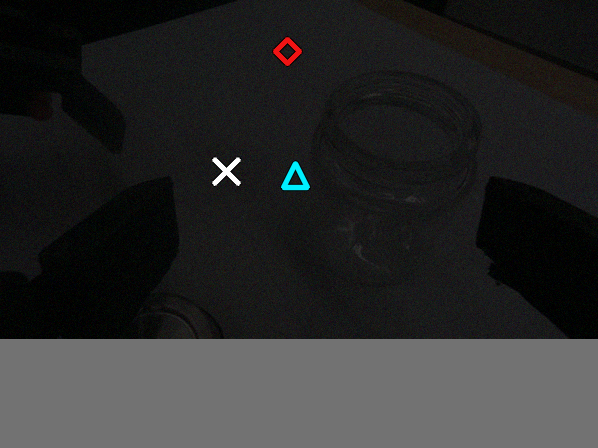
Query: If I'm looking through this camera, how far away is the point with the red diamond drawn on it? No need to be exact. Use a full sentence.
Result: The distance between the lens and the point with the red diamond drawn on it is 36 centimeters.
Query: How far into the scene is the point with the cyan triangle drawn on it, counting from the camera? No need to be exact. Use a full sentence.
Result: From the look of it, the point with the cyan triangle drawn on it is 24 centimeters from the camera.
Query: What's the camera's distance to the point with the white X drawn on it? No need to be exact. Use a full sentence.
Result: The camera sees the point with the white X drawn on it at a depth of 24 centimeters.
